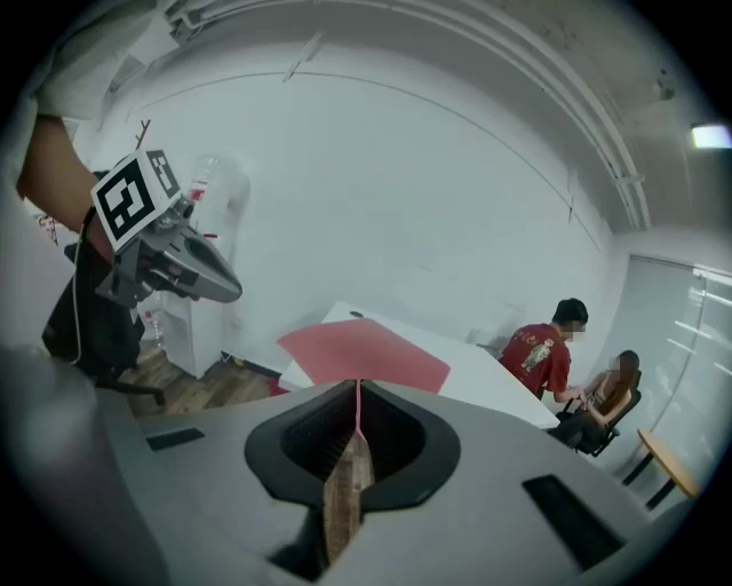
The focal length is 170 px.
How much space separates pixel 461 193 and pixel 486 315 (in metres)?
0.794

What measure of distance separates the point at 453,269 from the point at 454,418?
1.034 metres

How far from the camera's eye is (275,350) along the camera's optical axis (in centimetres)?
104.1

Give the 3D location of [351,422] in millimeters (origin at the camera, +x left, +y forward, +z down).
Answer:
(9, 94, 82)

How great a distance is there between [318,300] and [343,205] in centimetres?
54.2

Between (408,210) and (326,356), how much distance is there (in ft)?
2.720

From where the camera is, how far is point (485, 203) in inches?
33.86

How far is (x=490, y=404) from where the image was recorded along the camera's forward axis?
1.319 feet

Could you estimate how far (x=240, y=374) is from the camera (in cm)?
110.9

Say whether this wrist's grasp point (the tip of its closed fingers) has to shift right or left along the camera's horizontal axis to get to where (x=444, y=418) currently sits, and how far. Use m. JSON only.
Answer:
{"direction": "right", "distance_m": 0.039}

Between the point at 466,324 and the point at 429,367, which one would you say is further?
the point at 466,324

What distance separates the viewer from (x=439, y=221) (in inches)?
34.87

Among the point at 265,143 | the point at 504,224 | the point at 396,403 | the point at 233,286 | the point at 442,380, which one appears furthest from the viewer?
the point at 504,224

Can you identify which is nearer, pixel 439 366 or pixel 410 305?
pixel 439 366

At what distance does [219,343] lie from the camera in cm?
101.7

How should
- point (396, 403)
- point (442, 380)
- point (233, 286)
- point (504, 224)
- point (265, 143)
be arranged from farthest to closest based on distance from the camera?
point (504, 224), point (265, 143), point (442, 380), point (233, 286), point (396, 403)

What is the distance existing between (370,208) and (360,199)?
0.227 feet

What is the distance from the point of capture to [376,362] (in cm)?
46.2

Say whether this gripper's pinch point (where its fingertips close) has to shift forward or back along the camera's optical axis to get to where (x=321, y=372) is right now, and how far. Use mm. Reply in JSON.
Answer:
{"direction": "forward", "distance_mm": 254}

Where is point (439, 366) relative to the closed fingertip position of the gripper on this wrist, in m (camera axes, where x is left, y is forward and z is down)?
(-0.265, 0.440, 0.203)

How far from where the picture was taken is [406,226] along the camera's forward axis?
888mm

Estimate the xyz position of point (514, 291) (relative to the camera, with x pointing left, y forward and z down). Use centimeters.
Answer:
(-104.4, 99.4, -1.4)

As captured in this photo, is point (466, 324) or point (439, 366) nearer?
point (439, 366)

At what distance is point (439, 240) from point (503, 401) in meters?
0.816

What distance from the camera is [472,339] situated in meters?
1.058

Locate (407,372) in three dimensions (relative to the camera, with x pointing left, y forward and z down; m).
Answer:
(-0.120, 0.458, 0.225)

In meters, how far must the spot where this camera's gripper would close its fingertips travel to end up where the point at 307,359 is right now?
0.324
